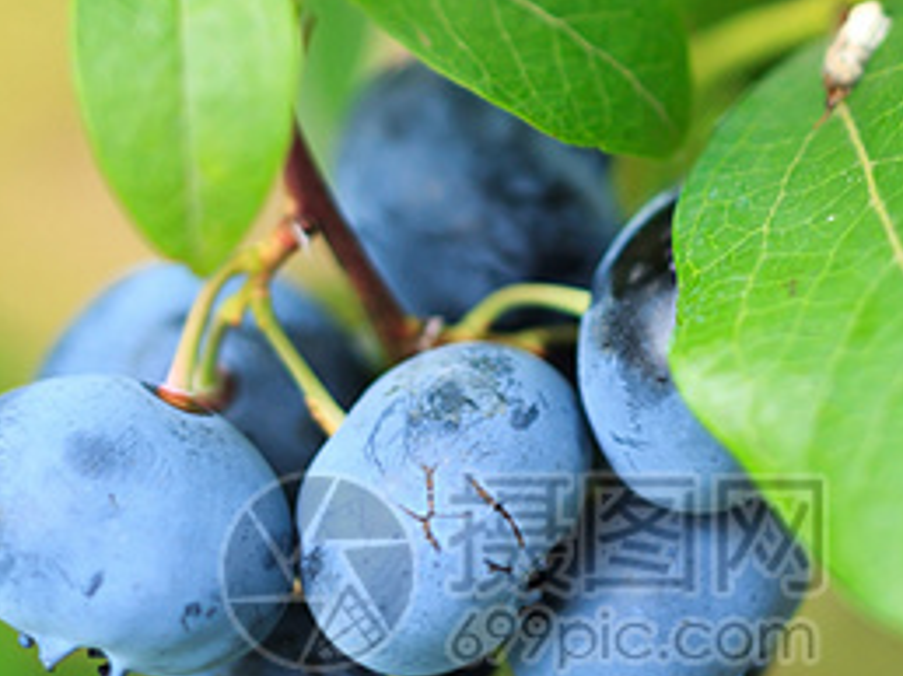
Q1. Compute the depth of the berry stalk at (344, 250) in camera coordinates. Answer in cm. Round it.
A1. Approx. 13 centimetres

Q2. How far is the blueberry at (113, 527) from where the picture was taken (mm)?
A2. Approx. 114 millimetres

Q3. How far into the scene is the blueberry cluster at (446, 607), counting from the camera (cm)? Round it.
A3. Approx. 11 centimetres

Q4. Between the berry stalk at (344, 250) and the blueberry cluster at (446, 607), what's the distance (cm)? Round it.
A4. Approx. 2 centimetres

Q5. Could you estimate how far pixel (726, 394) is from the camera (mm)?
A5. Approx. 106 millimetres

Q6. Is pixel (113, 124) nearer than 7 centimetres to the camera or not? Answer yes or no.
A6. No

